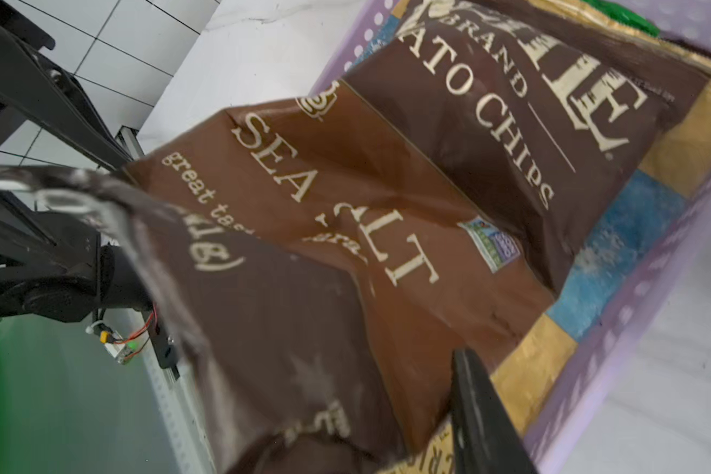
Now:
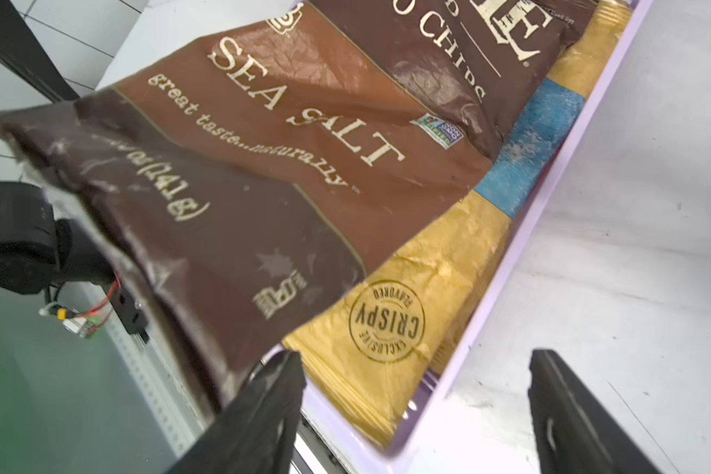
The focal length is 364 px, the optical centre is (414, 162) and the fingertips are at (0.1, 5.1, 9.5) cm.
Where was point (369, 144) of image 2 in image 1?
[399, 252]
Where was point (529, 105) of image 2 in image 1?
[609, 208]
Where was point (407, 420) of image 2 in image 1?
out of view
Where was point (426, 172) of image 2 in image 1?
[460, 305]
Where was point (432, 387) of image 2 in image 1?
out of view
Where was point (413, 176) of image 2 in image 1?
[443, 309]
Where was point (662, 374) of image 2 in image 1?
out of view
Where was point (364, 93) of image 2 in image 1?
[405, 184]
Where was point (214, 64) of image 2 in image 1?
[239, 141]
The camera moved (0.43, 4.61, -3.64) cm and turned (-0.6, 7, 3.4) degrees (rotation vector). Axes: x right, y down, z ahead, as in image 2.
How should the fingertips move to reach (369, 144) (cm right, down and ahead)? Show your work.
Same point in image 1: (399, 252)
Lens distortion: small
With the camera's turn undone = (399, 252) rotated by (0.6, -7, -3.4) degrees = (359, 251)
Parallax in y = 251 - 144 = 107 px
Pixels from centre = 251 - 162 = 89 px
Depth = (focal length · move down - pixels from centre · move ahead) / parallax = (364 · 4.61 - 89 · (-3.64)) / 107 = (1678.04 - (-323.96)) / 107 = 2002 / 107 = 18.7 cm
Right of the camera = (x - centre x) · depth / focal length = (369 - 414) · 18.7 / 364 = -2.3 cm
Down from the camera = (y - centre y) · depth / focal length = (144 - 162) · 18.7 / 364 = -0.9 cm
From the fingertips = (right, down, depth) - fingertips = (-2.3, -0.9, 18.7) - (0.1, 5.1, 9.5) = (-2.4, -6.0, 9.2) cm
Is that point where the fingertips would close? no
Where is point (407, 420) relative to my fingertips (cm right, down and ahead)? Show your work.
Same point in image 1: out of view, so can't triangulate
Depth by eye ≈ 20.2 cm
Right of the camera ≈ -0.4 cm
Down from the camera ≈ 13.4 cm
From the fingertips = (right, down, depth) - fingertips = (-0.4, 13.4, 20.2) - (0.1, 5.1, 9.5) = (-0.5, 8.3, 10.7) cm
Is that point where the fingertips would close? no
